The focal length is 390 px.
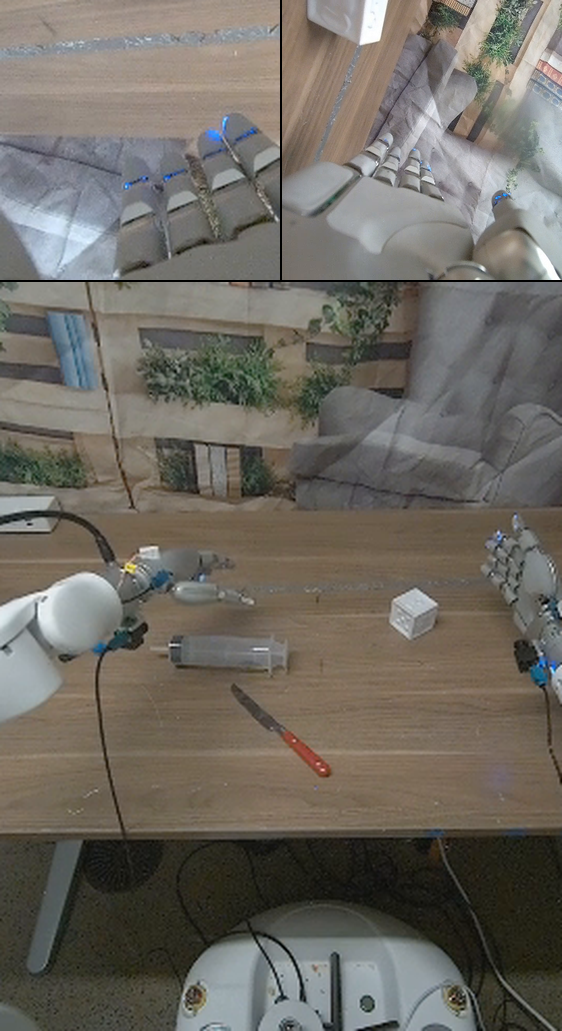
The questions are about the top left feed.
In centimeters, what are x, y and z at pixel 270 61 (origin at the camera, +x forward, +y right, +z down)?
(34.8, 12.1, -6.6)

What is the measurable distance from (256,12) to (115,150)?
399mm

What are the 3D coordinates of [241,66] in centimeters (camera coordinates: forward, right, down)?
(36.7, 9.8, -6.4)

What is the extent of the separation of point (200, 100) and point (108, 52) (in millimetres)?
127

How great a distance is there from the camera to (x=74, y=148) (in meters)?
0.684

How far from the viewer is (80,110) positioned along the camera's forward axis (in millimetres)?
557

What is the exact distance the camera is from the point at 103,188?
25.46 inches

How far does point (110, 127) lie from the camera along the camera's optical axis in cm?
60.4

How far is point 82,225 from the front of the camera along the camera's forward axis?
2.138 feet

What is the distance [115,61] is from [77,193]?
1.024 feet

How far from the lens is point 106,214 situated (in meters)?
0.638

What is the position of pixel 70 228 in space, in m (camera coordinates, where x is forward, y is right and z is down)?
(0.658, -0.111, 0.136)

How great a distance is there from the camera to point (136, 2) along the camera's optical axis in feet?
0.996

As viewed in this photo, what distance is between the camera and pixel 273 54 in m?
0.336

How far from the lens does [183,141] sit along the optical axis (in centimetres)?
60.1
